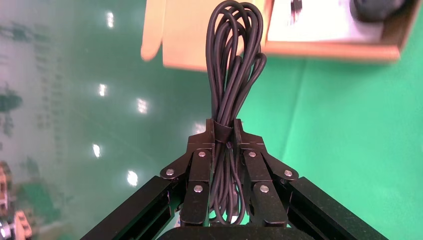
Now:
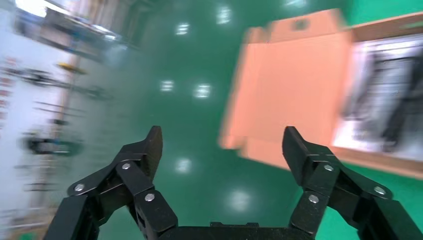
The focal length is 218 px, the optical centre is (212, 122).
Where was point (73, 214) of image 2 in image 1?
on the gripper
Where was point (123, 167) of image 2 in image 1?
on the gripper
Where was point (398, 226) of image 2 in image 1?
on the gripper
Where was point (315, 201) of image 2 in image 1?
on the gripper
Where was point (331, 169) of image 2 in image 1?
on the gripper
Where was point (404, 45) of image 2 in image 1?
out of view
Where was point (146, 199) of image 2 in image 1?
on the gripper
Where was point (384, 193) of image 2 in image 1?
on the gripper
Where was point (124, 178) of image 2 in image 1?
on the gripper
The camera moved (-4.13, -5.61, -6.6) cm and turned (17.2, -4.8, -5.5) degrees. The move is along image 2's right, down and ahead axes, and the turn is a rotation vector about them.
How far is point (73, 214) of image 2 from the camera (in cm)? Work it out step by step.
Same point in image 1: it moves with the camera, so can't triangulate
Depth ≈ 8.2 cm
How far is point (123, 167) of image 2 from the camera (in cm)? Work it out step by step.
Same point in image 1: it moves with the camera, so can't triangulate
Depth ≈ 11.0 cm
